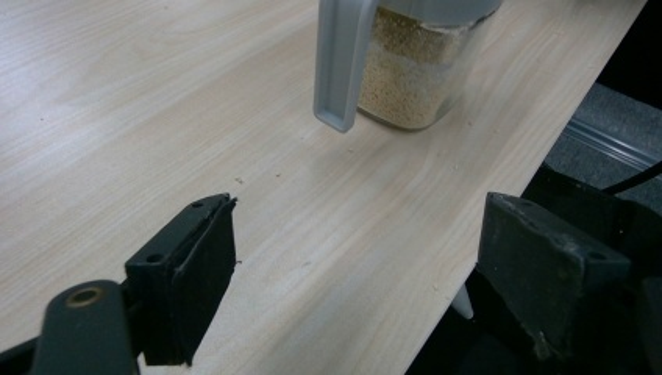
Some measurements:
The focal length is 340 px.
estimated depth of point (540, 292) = 0.073 m.
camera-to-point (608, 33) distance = 0.274 m.
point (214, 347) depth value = 0.134 m.
